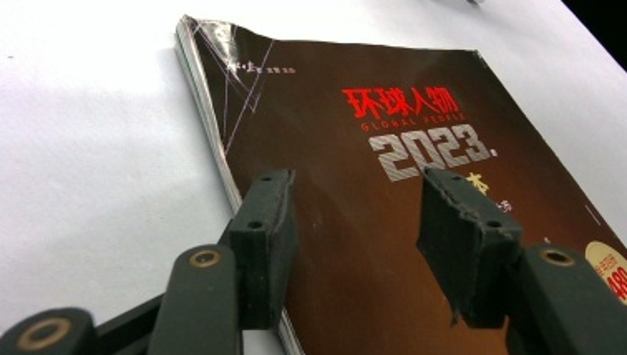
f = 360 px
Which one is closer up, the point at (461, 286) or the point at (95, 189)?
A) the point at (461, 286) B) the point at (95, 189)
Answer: A
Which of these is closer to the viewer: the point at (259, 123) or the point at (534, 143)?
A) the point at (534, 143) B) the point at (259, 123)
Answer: B
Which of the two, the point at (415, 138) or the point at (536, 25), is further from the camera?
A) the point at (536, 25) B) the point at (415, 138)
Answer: A
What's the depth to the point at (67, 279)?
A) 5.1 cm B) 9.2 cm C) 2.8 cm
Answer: B
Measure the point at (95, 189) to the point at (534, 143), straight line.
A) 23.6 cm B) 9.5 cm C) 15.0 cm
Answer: A
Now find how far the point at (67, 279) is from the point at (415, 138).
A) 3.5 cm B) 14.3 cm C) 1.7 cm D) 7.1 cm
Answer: B
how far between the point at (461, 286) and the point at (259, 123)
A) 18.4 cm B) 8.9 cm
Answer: B
